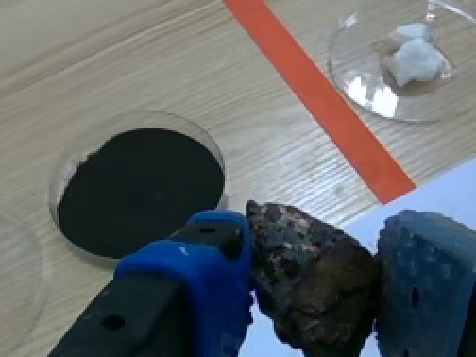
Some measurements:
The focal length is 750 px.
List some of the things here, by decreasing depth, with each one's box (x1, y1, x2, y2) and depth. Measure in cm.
1. white rock: [387, 23, 431, 47], 40.1 cm
2. white rock: [387, 38, 448, 87], 38.8 cm
3. petri dish with black powder: [49, 111, 225, 263], 37.3 cm

